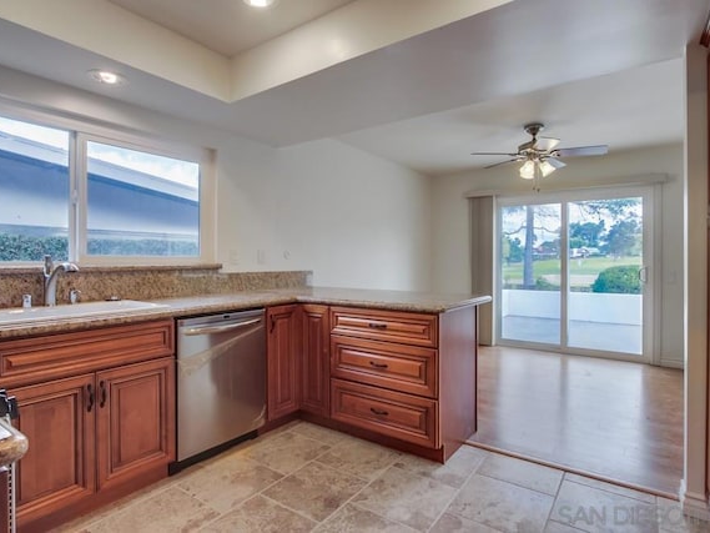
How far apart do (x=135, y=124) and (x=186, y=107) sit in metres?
0.33

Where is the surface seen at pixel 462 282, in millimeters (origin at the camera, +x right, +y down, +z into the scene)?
(1523, 230, 5881)

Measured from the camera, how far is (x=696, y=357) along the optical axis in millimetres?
1843

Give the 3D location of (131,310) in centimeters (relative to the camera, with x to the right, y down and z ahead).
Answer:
(-113, 22, 207)

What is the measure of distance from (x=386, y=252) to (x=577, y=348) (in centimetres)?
263

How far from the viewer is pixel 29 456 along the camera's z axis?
5.38 feet

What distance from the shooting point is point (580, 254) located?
509 centimetres

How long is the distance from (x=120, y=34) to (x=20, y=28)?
1.35ft

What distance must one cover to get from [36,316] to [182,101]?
1.46 meters

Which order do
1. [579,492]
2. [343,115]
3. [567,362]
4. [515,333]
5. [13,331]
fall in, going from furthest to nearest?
[515,333] → [567,362] → [343,115] → [579,492] → [13,331]

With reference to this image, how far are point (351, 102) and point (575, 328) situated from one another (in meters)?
4.16

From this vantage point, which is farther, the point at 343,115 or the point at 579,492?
the point at 343,115

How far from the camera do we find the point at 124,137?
2.60 m

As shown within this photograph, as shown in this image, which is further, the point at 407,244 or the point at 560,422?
the point at 407,244

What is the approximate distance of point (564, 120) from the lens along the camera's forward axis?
3585mm

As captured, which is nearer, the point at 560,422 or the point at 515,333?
the point at 560,422

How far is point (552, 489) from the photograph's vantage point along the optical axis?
6.84 feet

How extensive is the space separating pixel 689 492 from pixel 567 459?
1.95ft

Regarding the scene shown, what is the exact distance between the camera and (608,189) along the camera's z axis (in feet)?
15.9

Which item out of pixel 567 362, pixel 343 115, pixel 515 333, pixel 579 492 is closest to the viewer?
pixel 579 492

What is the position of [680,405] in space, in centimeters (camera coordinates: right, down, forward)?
(259, 110, 331)

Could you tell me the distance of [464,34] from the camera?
1788 mm

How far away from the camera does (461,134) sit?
13.1 ft
